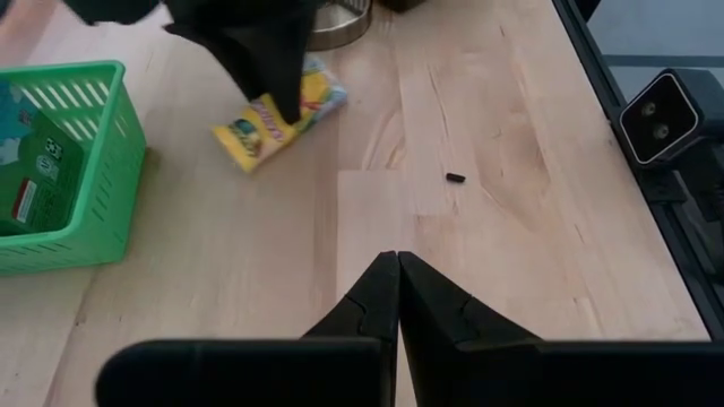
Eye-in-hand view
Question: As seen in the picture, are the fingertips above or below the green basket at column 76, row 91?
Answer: below

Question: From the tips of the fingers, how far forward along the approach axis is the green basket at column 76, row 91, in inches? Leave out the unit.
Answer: 5.1

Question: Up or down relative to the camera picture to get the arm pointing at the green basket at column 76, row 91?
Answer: up

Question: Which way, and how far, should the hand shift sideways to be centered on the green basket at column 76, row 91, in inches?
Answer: 7.2 to the left

